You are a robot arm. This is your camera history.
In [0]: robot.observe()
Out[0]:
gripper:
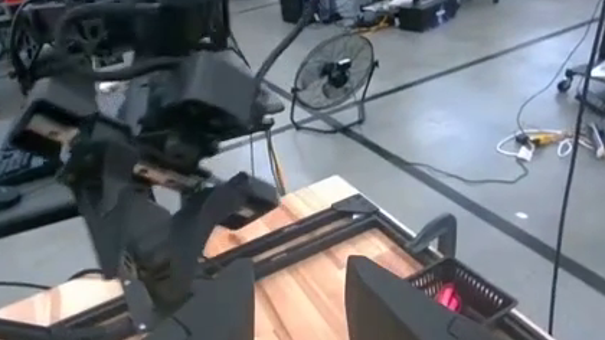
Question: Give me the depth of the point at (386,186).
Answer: 2.47 m from the camera.

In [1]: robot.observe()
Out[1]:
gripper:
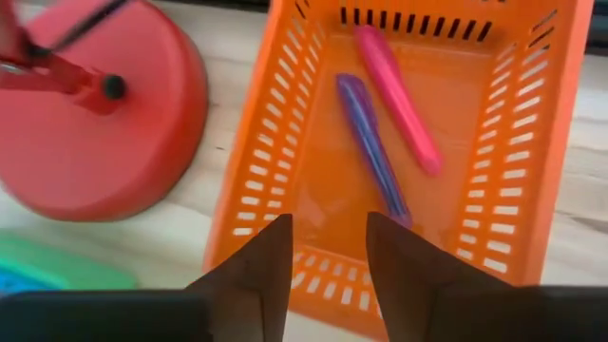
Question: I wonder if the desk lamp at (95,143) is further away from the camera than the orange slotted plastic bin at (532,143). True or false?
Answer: True.

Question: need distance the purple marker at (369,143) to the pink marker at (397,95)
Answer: I get 0.03 m.

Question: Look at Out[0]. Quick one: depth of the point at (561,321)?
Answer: Somewhere near 1.63 m.

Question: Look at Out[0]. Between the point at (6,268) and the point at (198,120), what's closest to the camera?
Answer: Looks like the point at (198,120).

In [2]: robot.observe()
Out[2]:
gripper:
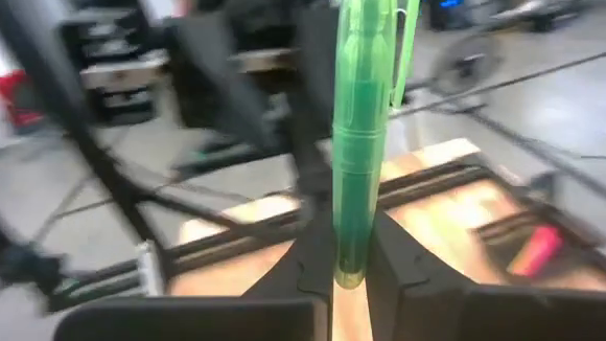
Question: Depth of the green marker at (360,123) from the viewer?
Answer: Looks like 0.08 m.

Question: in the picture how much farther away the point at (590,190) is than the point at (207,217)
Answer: It's 1.10 m farther away.

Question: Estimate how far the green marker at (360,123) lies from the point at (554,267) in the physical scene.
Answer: That's roughly 0.60 m.

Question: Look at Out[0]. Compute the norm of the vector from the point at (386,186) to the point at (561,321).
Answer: Just about 1.04 m.

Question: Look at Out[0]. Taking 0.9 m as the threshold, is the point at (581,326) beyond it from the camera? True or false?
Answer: True.

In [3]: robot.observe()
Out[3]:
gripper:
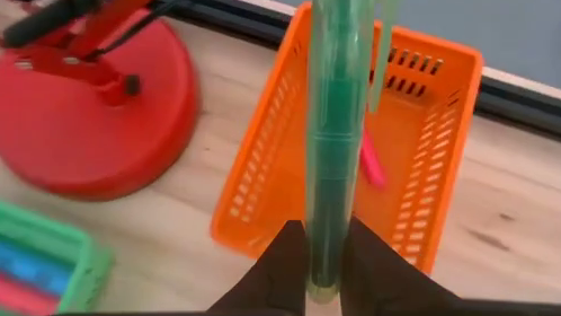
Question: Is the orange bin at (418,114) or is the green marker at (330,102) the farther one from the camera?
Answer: The orange bin is farther.

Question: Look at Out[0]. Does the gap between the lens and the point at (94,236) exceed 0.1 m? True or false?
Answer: True.

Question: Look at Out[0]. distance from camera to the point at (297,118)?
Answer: About 3.32 m from the camera.

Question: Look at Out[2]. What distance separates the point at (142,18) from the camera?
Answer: I'd estimate 0.17 m.

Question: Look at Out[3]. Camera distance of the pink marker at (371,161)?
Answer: 0.25 m.

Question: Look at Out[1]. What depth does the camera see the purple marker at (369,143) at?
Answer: The depth is 0.16 m.

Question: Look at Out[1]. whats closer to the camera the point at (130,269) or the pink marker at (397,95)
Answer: Going with the pink marker at (397,95).

